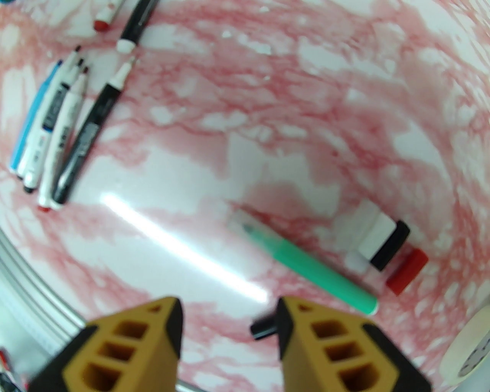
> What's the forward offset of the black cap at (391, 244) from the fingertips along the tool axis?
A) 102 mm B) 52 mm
B)
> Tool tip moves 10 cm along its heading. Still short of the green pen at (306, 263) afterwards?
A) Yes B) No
B)
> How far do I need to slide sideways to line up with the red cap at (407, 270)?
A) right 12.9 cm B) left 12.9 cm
A)
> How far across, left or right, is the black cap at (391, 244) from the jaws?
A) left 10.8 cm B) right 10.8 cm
B)
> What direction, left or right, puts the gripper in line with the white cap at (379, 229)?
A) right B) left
A)
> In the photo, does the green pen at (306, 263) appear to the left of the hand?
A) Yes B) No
B)
